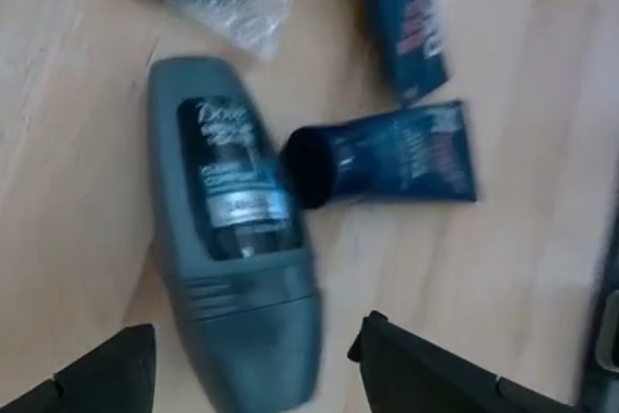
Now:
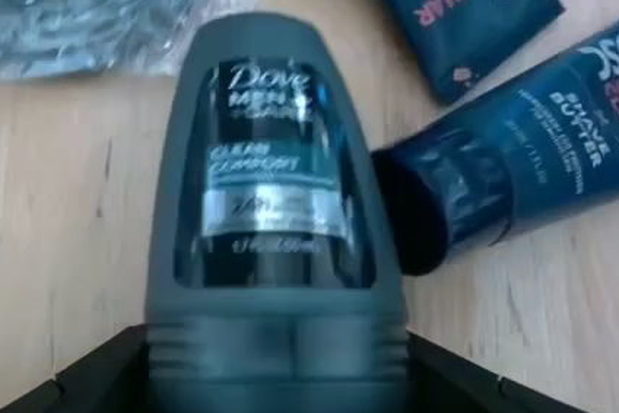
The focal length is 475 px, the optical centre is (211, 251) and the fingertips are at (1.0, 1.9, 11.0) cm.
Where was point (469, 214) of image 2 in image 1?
[346, 182]
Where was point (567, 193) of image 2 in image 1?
[396, 188]
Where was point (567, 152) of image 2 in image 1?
[402, 165]
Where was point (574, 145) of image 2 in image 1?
[407, 162]
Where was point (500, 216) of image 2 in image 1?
[360, 189]
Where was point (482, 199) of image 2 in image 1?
[355, 176]
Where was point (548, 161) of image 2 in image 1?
[392, 166]
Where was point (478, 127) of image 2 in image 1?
[368, 134]
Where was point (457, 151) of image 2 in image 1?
[354, 143]
